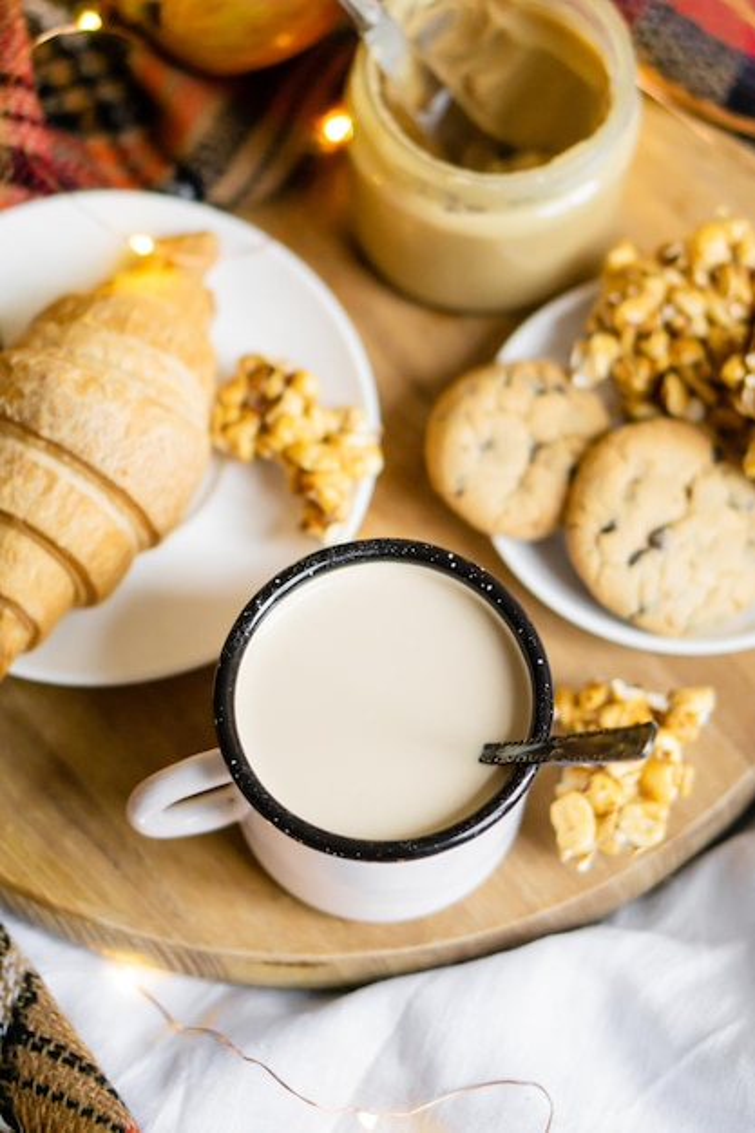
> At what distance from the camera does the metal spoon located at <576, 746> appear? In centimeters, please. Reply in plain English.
The distance between the lens and the metal spoon located at <576, 746> is 53.4 centimetres.
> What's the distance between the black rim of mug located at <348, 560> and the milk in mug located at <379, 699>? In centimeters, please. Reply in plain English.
A string stretched from the black rim of mug located at <348, 560> to the milk in mug located at <379, 699> would measure 3.7 centimetres.
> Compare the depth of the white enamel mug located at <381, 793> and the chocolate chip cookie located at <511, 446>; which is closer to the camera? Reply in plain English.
Of the chocolate chip cookie located at <511, 446> and the white enamel mug located at <381, 793>, the one nearer the lens is the white enamel mug.
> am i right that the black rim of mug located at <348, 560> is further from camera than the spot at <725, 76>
no
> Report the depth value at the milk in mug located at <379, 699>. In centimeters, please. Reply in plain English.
The camera sees the milk in mug located at <379, 699> at a depth of 55.4 centimetres.
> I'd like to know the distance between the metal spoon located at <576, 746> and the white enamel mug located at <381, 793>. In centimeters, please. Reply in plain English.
Measured point to point, the metal spoon located at <576, 746> and the white enamel mug located at <381, 793> are 5.1 centimetres apart.
